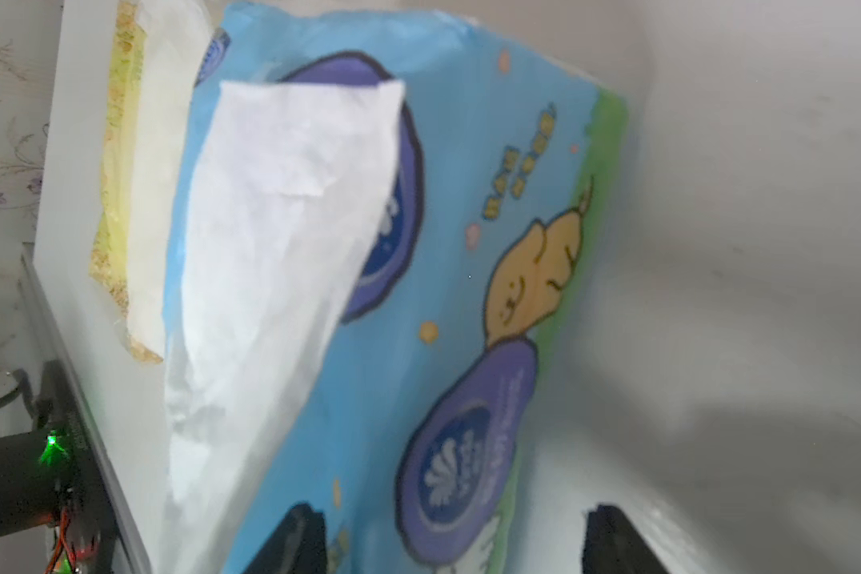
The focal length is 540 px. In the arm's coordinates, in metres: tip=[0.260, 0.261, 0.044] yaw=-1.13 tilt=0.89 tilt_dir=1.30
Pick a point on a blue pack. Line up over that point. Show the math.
Blue pack: at (398, 445)
Going straight down, the gripper lands at: (447, 534)
Offset right in the image ≈ 0.002 m
Offset up in the image ≈ 0.018 m
Image right, in the arm's axes = (cos(yaw), sin(yaw)) = (cos(-1.13), sin(-1.13)) = (0.427, -0.904)
Image up, in the arm's axes = (-sin(yaw), cos(yaw)) = (0.904, 0.427)
Move = offset right × image right + offset up × image up = 0.002 × (0.427, -0.904) + 0.018 × (0.904, 0.427) = (0.017, 0.006) m
New position = tip + move = (0.260, 0.261) + (0.017, 0.006) = (0.277, 0.267) m
Distance to move = √(0.017² + 0.006²) = 0.018 m
Lined up already (within 0.02 m)? 0.018 < 0.02, so yes
